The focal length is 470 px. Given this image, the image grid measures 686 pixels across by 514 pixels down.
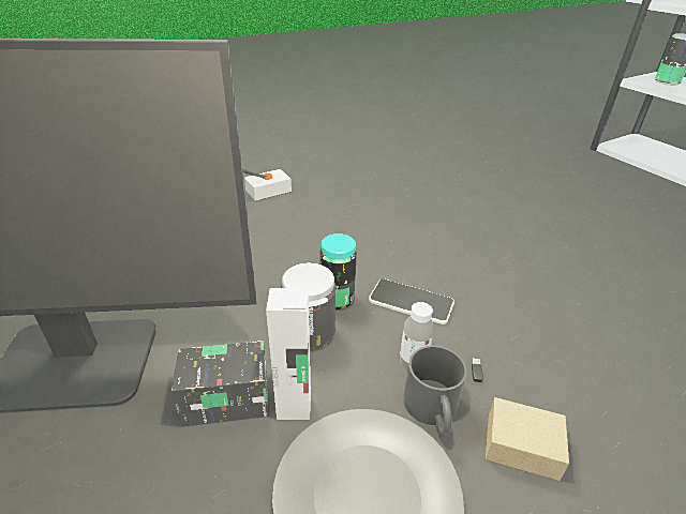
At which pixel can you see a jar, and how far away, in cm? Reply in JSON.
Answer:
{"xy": [341, 266], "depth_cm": 77.3}

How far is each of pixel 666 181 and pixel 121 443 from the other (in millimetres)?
1436

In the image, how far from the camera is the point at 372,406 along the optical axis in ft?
2.208

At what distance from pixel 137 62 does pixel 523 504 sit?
66.2 cm

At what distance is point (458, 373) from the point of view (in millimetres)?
661

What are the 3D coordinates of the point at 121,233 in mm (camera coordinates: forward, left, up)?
(591, 280, 29)

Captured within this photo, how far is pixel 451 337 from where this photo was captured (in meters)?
0.787

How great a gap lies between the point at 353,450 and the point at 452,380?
0.581ft

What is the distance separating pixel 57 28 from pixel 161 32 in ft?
1.573

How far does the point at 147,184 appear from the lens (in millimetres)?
555

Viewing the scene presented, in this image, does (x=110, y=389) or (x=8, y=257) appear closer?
(x=8, y=257)

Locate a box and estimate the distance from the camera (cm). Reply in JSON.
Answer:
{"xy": [289, 351], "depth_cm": 57.0}

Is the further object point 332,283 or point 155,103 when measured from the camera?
point 332,283

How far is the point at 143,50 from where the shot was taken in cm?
47.0

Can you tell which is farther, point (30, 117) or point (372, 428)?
point (372, 428)

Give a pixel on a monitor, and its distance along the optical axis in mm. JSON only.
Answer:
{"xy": [113, 207], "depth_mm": 568}

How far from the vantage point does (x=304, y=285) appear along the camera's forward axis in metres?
0.703

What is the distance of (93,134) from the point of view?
515 millimetres

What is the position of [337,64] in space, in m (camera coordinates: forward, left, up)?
(2.225, 0.028, 0.915)

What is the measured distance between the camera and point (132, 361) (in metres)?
0.717
